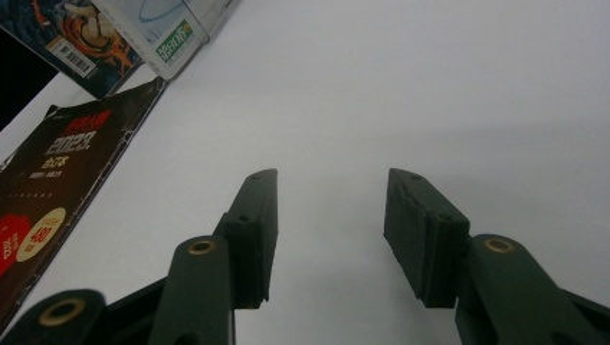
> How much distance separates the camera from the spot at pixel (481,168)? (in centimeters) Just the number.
12
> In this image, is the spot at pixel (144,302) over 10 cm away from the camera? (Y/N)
N
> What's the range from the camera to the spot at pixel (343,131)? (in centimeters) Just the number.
17
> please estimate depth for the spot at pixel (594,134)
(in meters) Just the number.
0.11
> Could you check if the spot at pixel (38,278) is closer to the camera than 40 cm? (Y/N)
Y
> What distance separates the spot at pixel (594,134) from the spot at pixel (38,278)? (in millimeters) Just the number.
309
